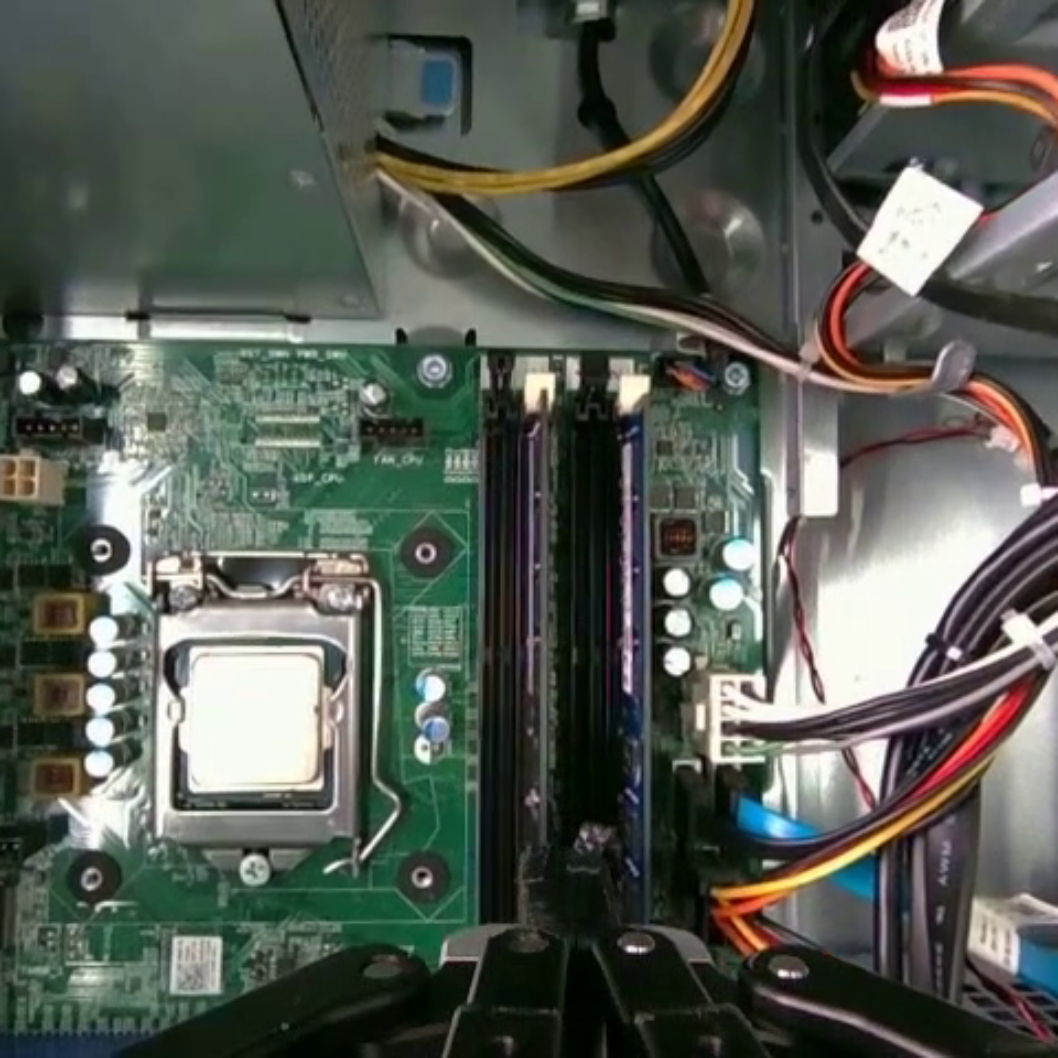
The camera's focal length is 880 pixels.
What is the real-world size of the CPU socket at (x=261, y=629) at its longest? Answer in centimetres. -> 6.7 centimetres
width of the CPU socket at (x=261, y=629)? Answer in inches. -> 1.8 inches
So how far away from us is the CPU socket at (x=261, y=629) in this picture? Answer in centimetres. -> 19.8 centimetres
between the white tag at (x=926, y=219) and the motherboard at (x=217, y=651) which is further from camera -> the motherboard
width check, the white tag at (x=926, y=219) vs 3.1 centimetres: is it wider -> no
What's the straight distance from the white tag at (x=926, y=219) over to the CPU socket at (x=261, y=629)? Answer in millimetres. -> 154 millimetres
